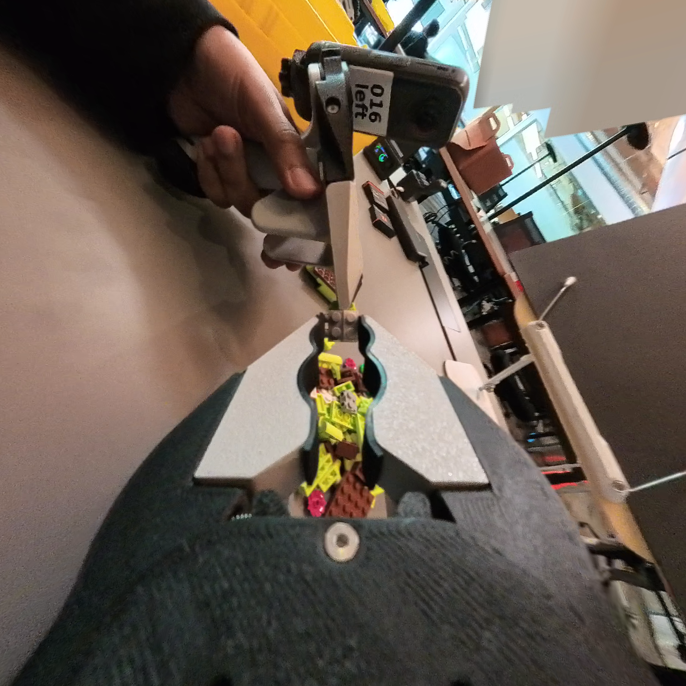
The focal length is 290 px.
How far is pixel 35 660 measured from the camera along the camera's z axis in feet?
0.13

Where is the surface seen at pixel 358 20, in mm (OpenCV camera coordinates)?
(191, -3957, 3536)

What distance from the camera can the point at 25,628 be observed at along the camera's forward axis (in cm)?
9.3

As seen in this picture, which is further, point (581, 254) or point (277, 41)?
point (581, 254)

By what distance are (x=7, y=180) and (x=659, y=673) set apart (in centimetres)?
546.5

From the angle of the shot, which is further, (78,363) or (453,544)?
(78,363)

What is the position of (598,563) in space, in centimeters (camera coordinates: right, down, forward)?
(310.7, 268.5, 349.7)

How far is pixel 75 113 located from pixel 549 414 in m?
2.24

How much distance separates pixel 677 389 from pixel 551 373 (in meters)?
0.12

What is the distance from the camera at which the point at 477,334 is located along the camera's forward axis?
3928 millimetres

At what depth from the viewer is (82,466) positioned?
116 millimetres

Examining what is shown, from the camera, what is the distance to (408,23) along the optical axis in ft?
3.87

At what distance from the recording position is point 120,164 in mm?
181

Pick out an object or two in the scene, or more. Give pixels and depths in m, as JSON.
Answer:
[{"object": "small grey studded brick", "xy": [341, 328], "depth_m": 0.147}]

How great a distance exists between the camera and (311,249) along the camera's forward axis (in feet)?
0.60

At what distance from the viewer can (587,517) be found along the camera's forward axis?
4.14m

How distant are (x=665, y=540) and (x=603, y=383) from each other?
155 millimetres

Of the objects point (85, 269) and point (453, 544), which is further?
point (85, 269)
